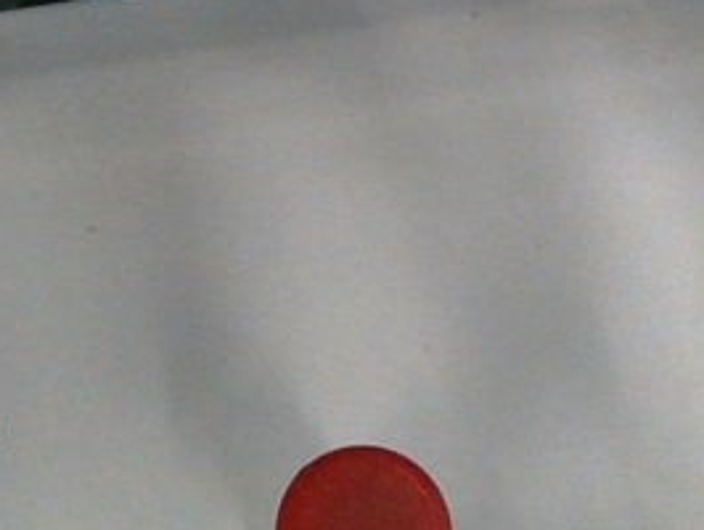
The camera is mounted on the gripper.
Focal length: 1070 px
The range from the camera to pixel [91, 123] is 0.380 m.
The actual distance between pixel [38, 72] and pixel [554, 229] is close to 0.198 m.
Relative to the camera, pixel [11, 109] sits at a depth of 0.384 m.
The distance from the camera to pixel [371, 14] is 0.404 m.
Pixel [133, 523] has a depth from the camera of 0.308 m.
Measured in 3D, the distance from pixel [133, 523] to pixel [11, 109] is 0.163 m.
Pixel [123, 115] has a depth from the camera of 0.382 m.
